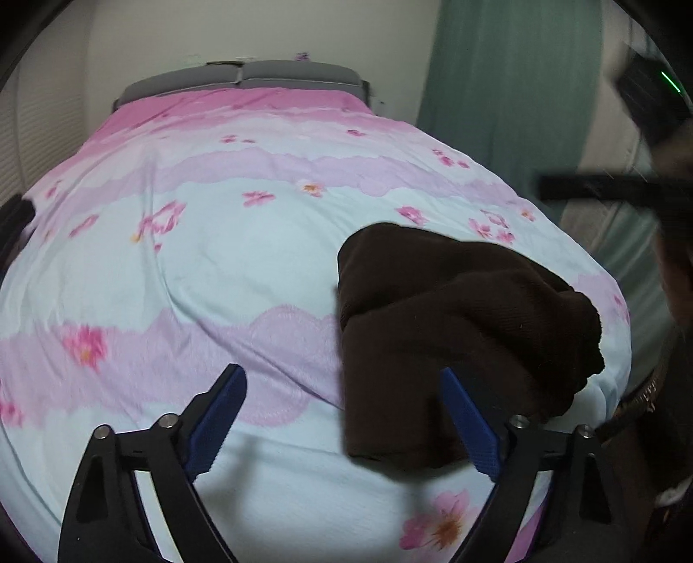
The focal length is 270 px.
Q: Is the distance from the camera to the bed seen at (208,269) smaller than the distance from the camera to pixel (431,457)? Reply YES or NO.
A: NO
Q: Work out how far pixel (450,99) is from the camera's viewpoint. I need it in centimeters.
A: 150.5 centimeters
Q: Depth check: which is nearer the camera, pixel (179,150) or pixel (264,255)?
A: pixel (264,255)
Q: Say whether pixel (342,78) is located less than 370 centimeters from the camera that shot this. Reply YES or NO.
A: YES
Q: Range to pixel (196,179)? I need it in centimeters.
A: 37.0 centimeters
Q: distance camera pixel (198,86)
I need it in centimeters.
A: 113.3 centimeters
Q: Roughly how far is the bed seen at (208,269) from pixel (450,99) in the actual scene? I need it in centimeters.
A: 215.0 centimeters
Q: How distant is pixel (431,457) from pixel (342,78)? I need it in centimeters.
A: 215.3 centimeters
